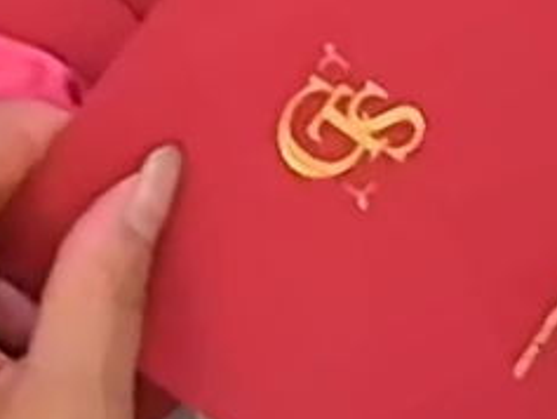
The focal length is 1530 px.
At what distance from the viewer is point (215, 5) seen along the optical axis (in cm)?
34.4

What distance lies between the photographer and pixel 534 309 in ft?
1.17

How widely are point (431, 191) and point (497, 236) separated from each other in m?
0.02

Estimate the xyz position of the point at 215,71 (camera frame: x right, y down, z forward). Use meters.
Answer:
(-0.014, -0.031, 0.346)

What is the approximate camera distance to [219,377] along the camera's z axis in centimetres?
35.0

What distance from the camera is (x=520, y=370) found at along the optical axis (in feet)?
1.17

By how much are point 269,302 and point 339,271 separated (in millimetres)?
17

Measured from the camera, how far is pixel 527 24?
35.3 centimetres

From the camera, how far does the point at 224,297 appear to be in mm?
349

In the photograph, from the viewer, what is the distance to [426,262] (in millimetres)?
355

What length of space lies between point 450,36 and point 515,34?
1.6cm

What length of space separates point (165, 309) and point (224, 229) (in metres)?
0.02

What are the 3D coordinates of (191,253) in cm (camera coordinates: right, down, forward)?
(-1.9, 1.0, 34.8)

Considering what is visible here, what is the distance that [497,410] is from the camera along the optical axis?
0.36 m

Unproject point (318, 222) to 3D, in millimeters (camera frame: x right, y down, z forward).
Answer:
(9, 3, 352)

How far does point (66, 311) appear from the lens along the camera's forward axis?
1.038 feet

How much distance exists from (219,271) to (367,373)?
0.04m
